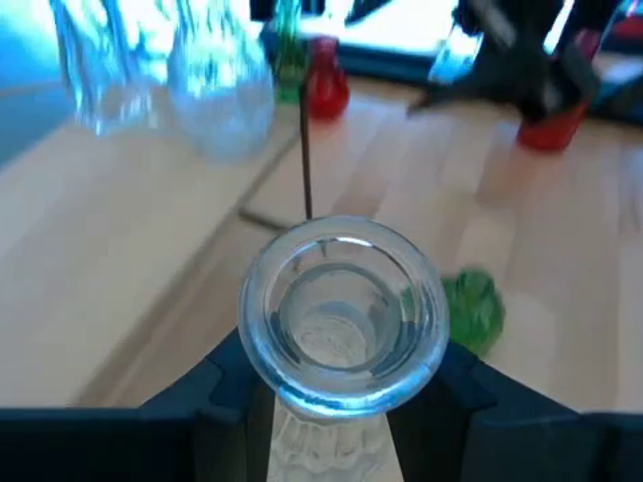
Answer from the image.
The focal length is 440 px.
Prompt: How far does pixel x=512, y=70 lie from the point of view of this shot, in centimeters? Tell me briefly.
Response: Roughly 26.2 cm from the viewpoint.

Prompt: How far away from the viewer does pixel x=141, y=66 sit, in centimeters? Answer in a sentence.
Response: It's 31.4 cm away.

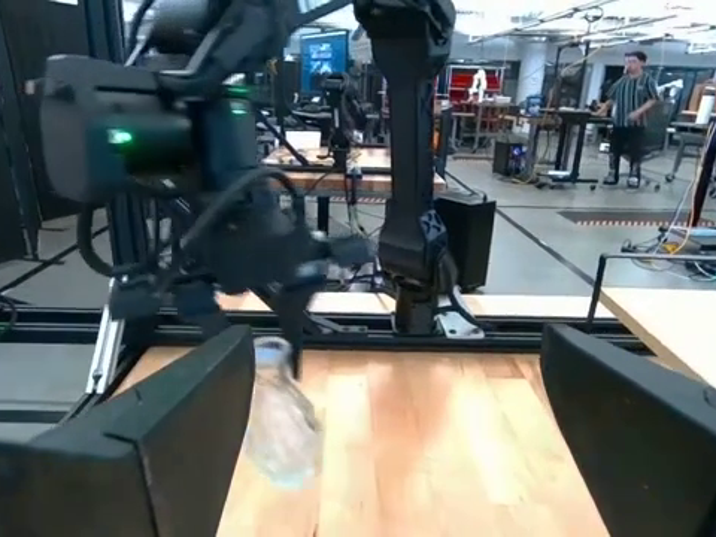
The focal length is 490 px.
Prompt: How far does pixel x=575, y=103 lie from the point of view of this shot, in centimeters? Tell me briefly.
Response: Roughly 461.4 cm from the viewpoint.

Prompt: How far away from the viewer does pixel x=115, y=376 sit, in centimeters? Answer in a sentence.
Response: It's 55.3 cm away.

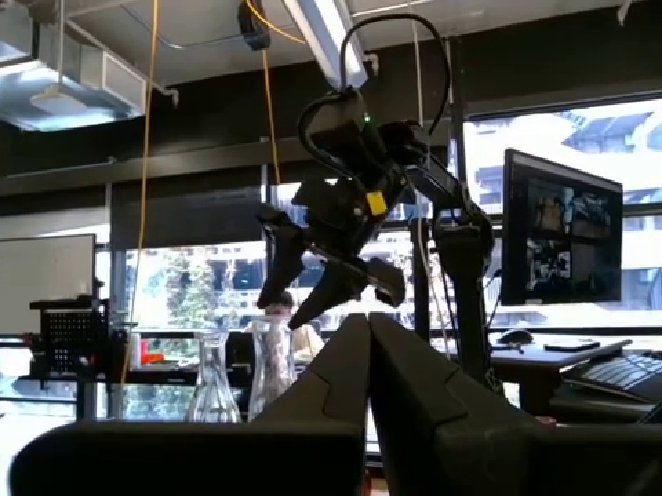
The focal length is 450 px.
Prompt: How far does pixel x=26, y=203 lie from the point of view of this shot, in centimeters? Tell me briefly.
Response: Roughly 372.0 cm from the viewpoint.

Prompt: How far away from the viewer does pixel x=577, y=207 sit, in centimeters? Answer in a sentence.
Response: It's 121.9 cm away.

